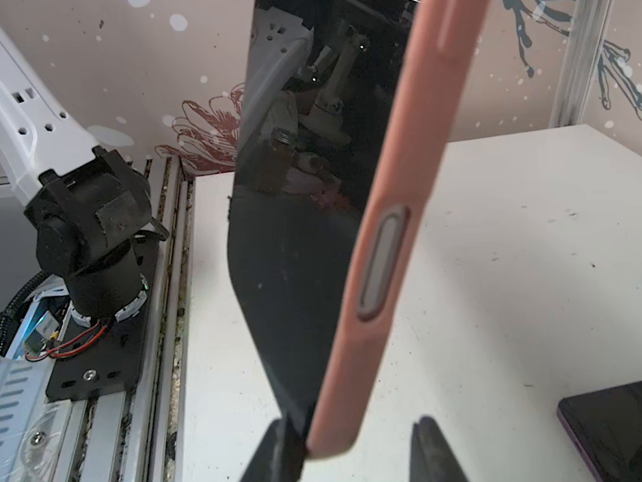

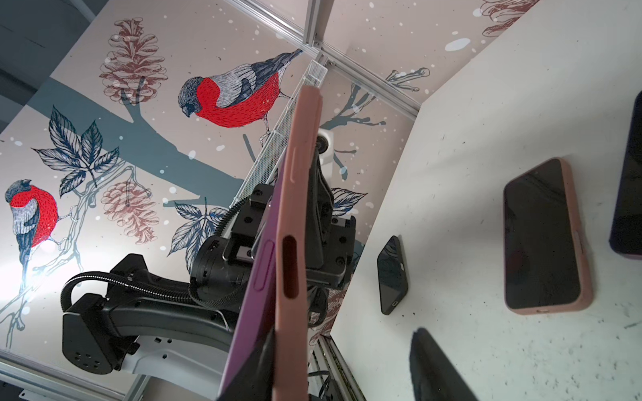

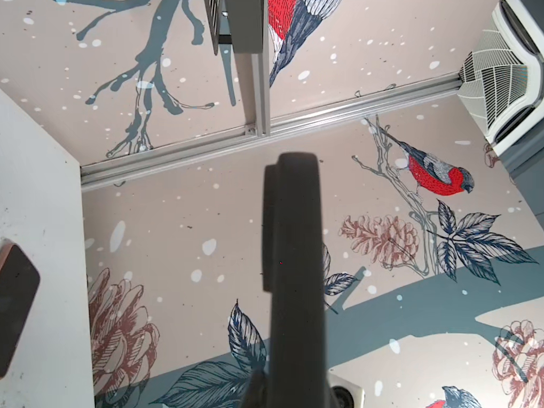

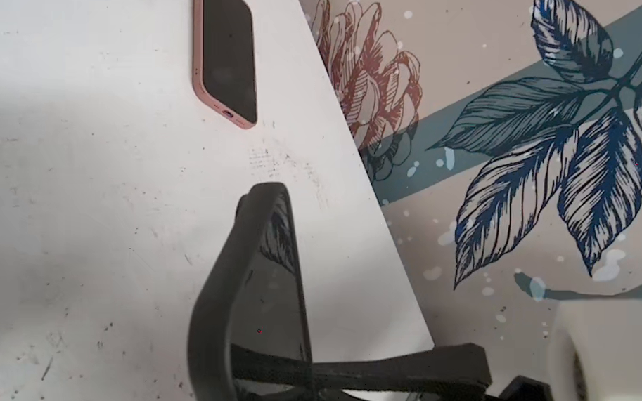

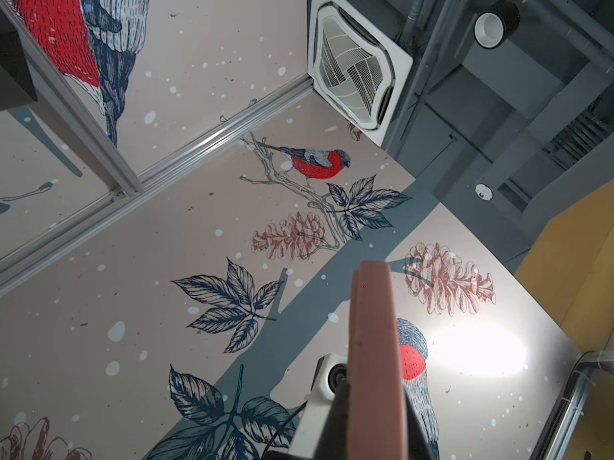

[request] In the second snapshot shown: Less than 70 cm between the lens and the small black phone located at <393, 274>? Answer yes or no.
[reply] yes
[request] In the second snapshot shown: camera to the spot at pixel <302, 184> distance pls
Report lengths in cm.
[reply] The spot at pixel <302, 184> sits about 11.7 cm away.
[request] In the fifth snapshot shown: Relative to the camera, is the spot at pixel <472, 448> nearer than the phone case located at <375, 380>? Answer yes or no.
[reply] no
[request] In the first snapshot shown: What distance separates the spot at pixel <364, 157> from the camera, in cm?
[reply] Estimated at 7.0 cm.
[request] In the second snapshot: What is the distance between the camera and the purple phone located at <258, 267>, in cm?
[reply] Estimated at 10.5 cm.
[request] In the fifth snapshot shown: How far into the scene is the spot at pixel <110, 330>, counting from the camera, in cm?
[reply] About 73.0 cm.
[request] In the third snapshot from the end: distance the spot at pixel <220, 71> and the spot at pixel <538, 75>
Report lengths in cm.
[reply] Best guess: 208.1 cm.
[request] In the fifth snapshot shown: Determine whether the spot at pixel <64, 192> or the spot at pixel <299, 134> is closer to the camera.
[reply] Pretty sure it's the spot at pixel <64, 192>.
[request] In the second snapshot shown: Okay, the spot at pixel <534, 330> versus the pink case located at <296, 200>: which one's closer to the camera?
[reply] That's the pink case located at <296, 200>.
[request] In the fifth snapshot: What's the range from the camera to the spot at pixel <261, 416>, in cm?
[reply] Somewhere near 67.1 cm.
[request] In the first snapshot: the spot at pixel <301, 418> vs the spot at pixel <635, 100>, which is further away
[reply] The spot at pixel <635, 100>, I'd say.
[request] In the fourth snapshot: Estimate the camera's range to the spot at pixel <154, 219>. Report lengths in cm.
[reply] Around 31.0 cm.
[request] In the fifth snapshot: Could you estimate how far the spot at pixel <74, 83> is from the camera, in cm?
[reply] Looks like 59.5 cm.
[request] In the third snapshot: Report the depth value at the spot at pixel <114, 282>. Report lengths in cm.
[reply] About 77.5 cm.
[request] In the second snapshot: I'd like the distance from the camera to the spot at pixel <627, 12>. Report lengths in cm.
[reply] Close to 26.0 cm.
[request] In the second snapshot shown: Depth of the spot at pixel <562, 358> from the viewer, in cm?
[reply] I'd say 20.0 cm.
